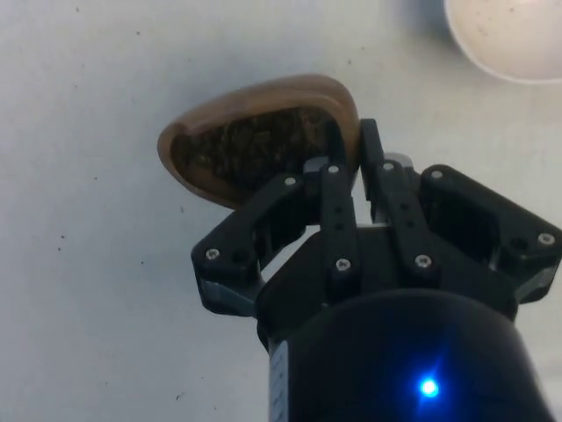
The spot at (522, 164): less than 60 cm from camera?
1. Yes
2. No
1. Yes
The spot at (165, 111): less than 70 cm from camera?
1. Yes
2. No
1. Yes
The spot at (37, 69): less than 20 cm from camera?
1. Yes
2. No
2. No
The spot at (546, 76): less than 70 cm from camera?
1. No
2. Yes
2. Yes
